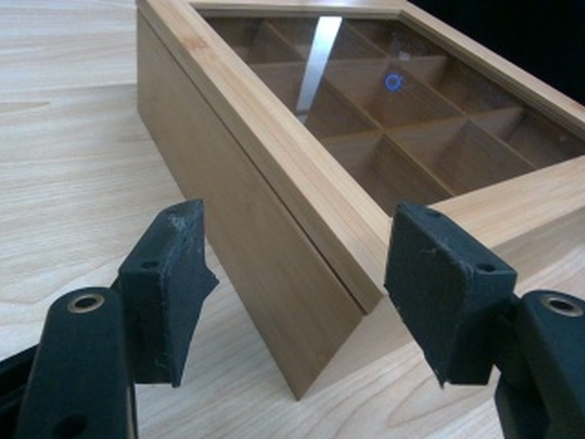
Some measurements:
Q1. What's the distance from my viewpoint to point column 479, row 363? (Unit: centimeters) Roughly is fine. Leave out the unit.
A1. 8

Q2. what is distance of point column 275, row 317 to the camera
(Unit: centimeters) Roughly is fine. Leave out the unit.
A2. 17

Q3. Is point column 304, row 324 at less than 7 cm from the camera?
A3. No.

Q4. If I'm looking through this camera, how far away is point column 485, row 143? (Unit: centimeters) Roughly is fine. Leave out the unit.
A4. 24

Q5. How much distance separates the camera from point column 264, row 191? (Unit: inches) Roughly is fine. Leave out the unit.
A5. 6

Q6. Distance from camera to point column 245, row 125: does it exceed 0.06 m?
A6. Yes.

